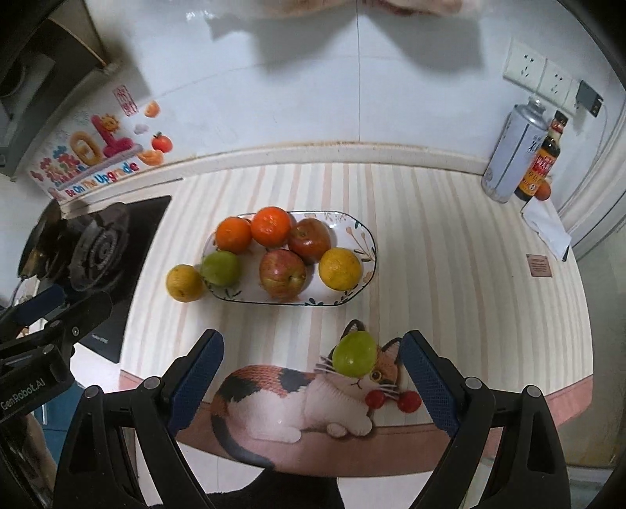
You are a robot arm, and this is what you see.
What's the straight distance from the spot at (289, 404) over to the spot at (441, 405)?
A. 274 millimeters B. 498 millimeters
A
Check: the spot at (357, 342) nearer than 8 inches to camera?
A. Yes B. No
B
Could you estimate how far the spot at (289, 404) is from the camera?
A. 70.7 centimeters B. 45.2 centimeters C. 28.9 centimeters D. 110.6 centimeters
C
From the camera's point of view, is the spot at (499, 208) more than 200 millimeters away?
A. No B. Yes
B
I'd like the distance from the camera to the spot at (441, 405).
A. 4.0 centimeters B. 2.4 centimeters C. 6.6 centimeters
C
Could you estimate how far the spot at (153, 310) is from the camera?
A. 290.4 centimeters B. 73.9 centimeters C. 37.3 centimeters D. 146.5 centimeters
C
